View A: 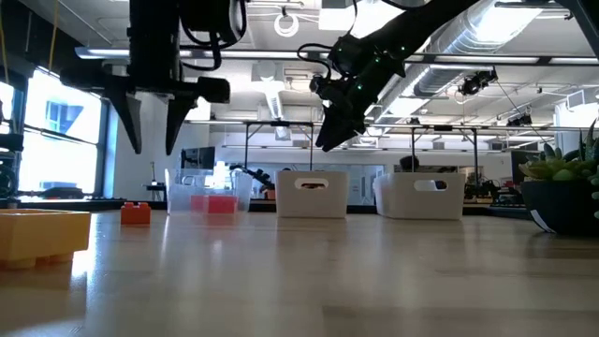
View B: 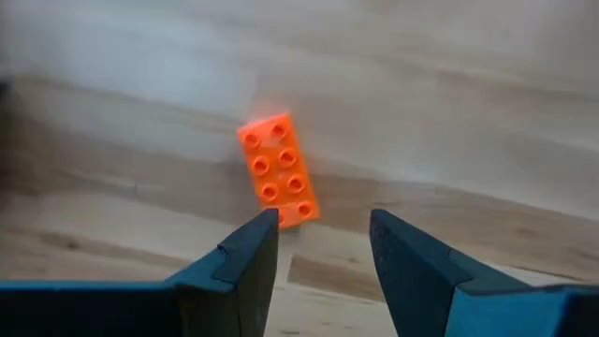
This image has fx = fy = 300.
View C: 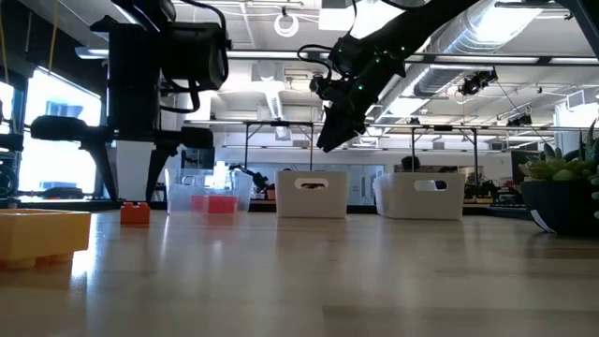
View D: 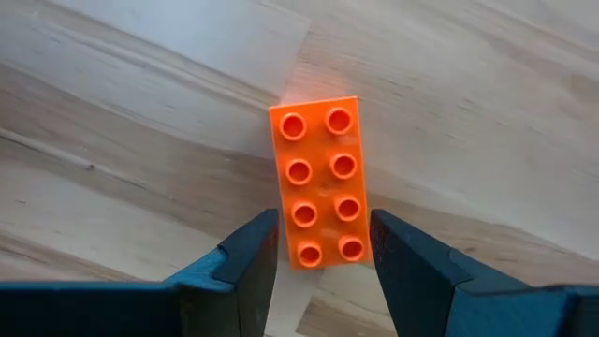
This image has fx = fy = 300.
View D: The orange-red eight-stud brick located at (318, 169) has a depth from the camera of eleven centimetres.
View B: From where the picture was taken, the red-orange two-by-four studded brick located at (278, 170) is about seventeen centimetres away.
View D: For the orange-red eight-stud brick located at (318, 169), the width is three centimetres.
